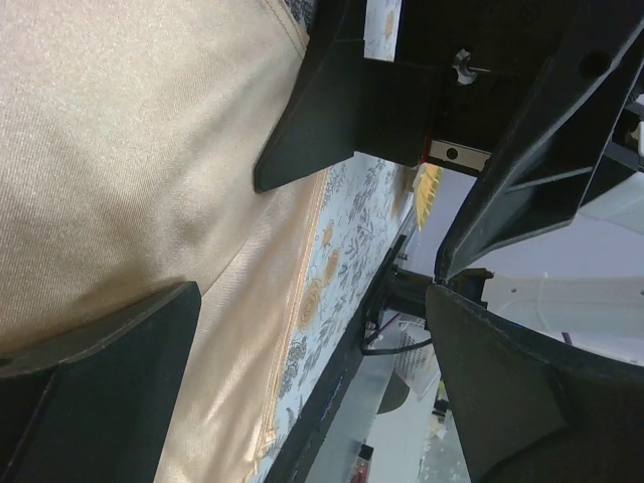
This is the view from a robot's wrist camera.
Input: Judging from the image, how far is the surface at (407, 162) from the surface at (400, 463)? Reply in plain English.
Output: I get 100.0 inches.
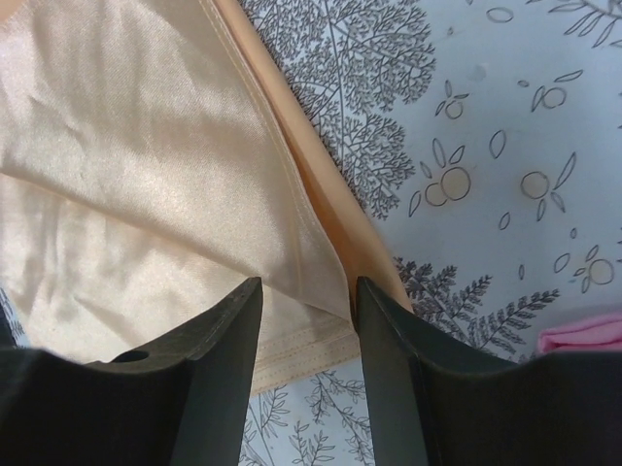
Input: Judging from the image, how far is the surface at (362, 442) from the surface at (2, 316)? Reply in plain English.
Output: I get 11.1 inches.
